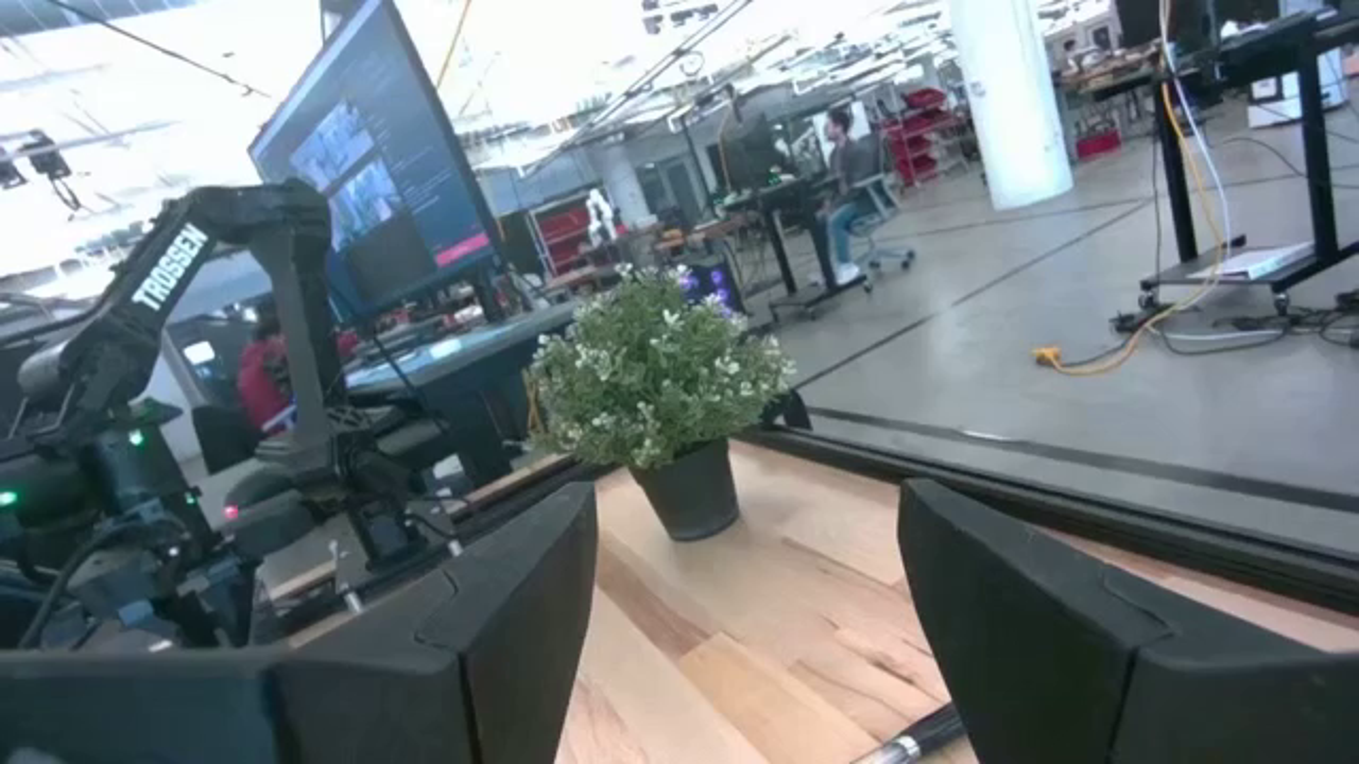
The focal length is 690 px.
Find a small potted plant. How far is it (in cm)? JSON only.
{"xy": [659, 380], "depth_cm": 50.0}
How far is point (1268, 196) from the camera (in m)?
3.410
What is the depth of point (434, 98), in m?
1.007
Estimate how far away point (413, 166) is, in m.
1.080
